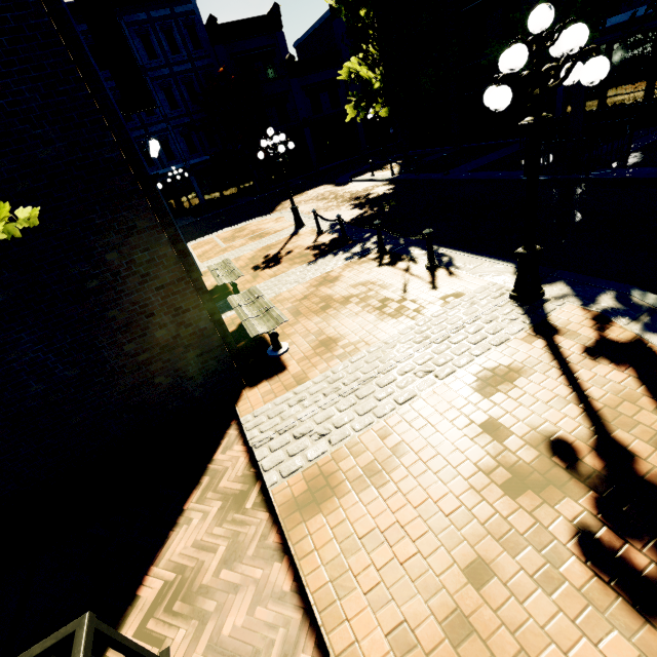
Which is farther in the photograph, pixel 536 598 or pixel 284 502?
pixel 284 502

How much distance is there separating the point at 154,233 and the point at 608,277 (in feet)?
23.3

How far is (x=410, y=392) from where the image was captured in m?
4.41

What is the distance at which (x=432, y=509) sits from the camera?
3.13 metres

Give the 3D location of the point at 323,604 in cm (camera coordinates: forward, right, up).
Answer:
(274, -4, -230)

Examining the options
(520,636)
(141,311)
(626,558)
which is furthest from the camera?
(141,311)

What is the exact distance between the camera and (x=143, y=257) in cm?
417

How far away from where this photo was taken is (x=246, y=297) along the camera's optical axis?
292 inches

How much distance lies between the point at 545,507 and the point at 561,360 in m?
2.05

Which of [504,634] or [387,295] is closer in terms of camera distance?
[504,634]

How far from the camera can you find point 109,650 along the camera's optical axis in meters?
2.97

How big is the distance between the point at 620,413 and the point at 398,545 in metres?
2.69

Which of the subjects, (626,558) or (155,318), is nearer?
(626,558)

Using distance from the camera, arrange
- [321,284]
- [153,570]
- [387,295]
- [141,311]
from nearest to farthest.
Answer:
[153,570] < [141,311] < [387,295] < [321,284]

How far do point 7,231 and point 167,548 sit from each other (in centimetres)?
351

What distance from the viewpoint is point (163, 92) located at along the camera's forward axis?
23797mm

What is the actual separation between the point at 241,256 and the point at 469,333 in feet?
31.8

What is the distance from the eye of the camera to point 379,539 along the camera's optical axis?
3035 millimetres

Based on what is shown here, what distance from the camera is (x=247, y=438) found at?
4496 mm

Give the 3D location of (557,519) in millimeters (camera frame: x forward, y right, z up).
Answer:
(2799, 1955, -1631)

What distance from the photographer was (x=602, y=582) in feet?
7.88

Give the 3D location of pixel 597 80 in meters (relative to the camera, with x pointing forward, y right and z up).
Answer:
(3.46, 2.83, 2.61)

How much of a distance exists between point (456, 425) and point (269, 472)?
228cm
